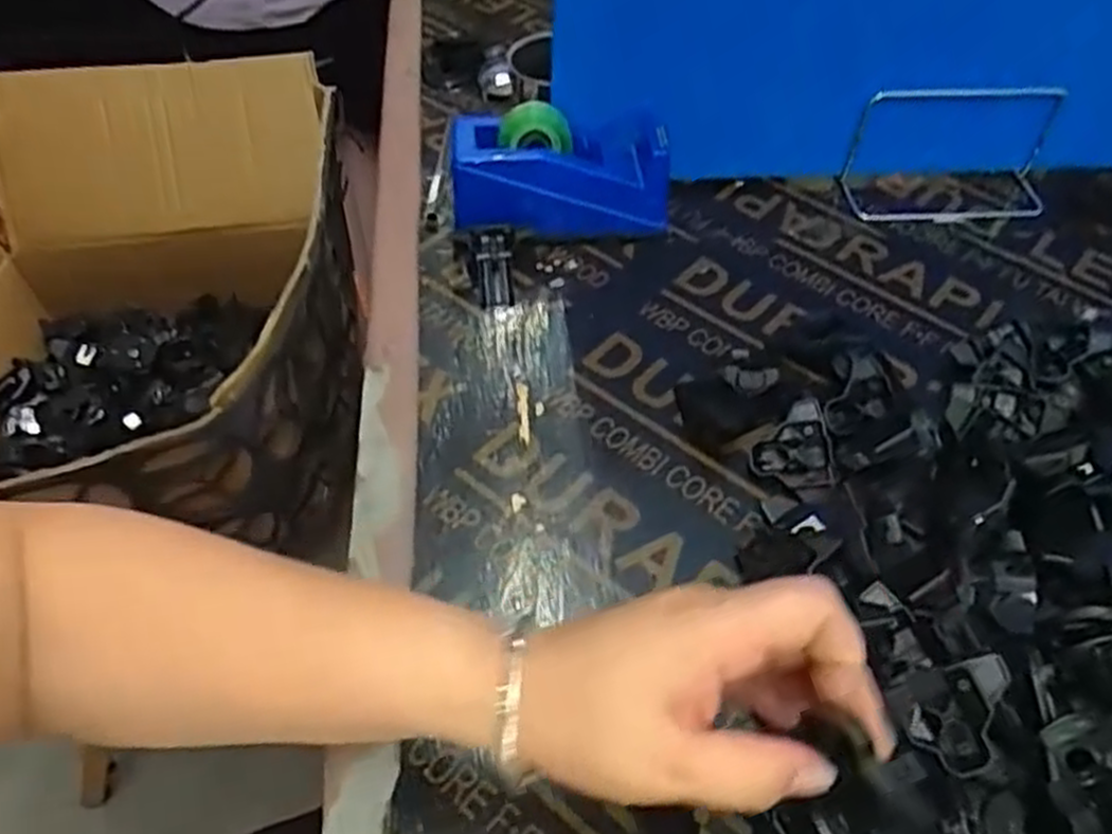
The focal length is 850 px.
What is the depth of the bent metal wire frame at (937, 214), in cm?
62.8
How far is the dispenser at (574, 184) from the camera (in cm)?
60.0
